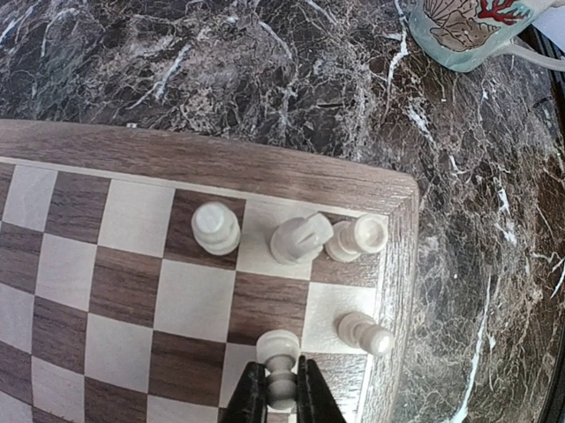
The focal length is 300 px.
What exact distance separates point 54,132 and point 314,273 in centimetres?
14.3

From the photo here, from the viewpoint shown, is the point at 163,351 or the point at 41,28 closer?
the point at 163,351

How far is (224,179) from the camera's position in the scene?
0.127 meters

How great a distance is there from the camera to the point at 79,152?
120 mm

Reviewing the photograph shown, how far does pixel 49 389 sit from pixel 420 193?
22.9cm

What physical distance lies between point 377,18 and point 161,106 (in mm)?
186

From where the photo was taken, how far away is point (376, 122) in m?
0.180

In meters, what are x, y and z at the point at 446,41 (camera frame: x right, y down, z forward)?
(0.131, -0.131, 0.181)

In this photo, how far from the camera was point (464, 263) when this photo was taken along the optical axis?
16.6 centimetres

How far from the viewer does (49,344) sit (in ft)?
0.334

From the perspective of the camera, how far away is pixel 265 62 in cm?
18.0

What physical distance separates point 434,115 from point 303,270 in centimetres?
15.3

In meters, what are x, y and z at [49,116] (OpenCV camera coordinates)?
(-0.147, -0.063, 0.153)

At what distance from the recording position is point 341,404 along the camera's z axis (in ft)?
0.372

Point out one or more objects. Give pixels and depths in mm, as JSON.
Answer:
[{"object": "chessboard", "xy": [264, 163], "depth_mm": 130}, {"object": "cream pawn", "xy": [279, 348], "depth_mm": 96}]

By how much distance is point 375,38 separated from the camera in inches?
7.87

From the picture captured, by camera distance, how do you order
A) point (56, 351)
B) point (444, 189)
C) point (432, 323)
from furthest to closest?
point (444, 189), point (432, 323), point (56, 351)
